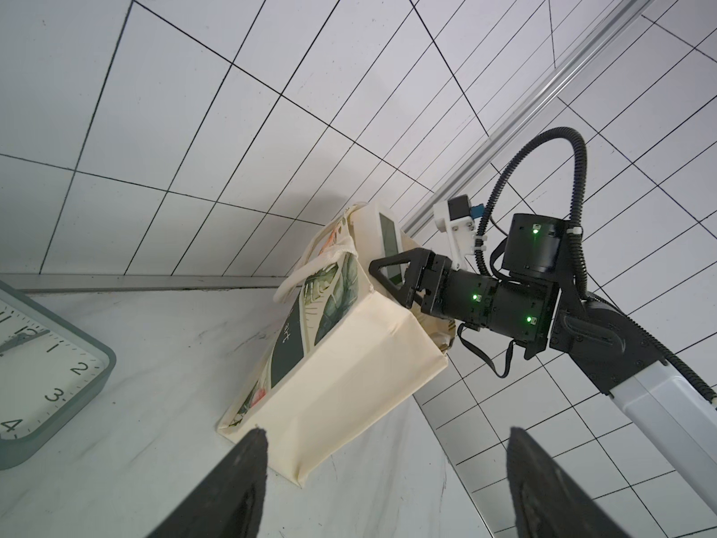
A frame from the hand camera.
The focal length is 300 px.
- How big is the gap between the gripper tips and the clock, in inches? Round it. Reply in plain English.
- 13 inches from the fingertips.
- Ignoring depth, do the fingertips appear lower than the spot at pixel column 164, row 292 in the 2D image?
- Yes.
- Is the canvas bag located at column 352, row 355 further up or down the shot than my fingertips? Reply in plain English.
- In the shot, the canvas bag located at column 352, row 355 appears further up.
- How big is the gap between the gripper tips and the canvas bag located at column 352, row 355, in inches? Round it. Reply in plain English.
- 9 inches from the fingertips.
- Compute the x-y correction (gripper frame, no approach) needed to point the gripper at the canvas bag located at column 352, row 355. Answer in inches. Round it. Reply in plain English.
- Go 1 inch to the left and 5 inches down.
